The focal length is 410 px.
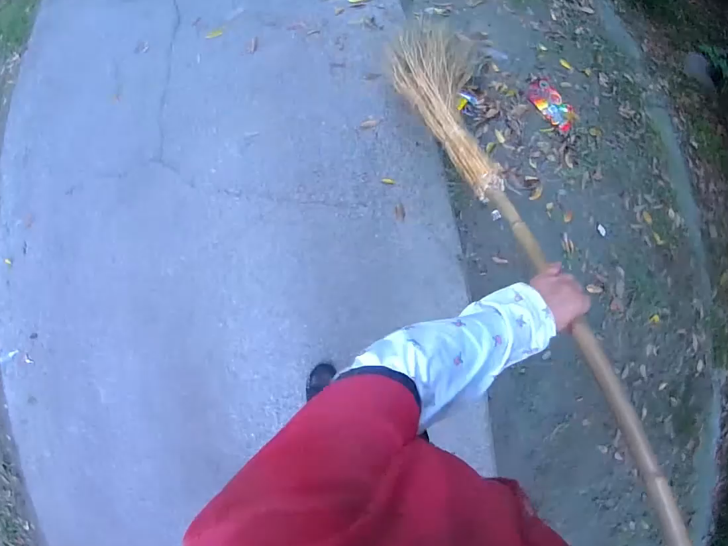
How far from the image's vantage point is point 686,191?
148.2 cm

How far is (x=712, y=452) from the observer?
1.238m

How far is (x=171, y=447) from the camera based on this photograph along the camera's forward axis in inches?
49.21

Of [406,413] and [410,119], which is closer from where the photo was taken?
[406,413]

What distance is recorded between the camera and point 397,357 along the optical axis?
359mm

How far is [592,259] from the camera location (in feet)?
4.645

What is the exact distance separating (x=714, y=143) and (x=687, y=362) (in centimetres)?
118.6

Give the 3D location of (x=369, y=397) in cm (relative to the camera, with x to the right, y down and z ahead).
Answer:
(0.4, 9.6, 30.6)

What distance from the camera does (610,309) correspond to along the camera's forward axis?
1.378 metres

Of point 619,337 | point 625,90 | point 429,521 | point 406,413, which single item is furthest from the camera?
point 625,90

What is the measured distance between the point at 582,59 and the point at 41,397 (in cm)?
282.3

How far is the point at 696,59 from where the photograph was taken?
5.153 feet

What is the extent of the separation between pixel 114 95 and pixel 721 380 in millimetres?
3082

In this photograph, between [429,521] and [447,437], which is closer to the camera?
[429,521]

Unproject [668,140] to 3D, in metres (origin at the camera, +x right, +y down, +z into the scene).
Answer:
(1.474, -0.663, 1.504)

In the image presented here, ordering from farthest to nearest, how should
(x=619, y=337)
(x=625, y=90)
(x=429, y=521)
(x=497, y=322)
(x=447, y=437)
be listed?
(x=625, y=90)
(x=619, y=337)
(x=447, y=437)
(x=497, y=322)
(x=429, y=521)

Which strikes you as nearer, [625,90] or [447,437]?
[447,437]

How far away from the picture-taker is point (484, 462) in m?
1.316

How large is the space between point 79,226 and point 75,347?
18.49 inches

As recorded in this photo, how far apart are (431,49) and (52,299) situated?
5.395 ft

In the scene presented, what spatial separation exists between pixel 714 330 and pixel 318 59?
2.149 meters

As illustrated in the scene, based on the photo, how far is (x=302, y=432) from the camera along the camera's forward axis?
0.907 feet

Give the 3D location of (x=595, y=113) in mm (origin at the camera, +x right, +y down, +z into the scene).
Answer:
(1034, -730, 1521)
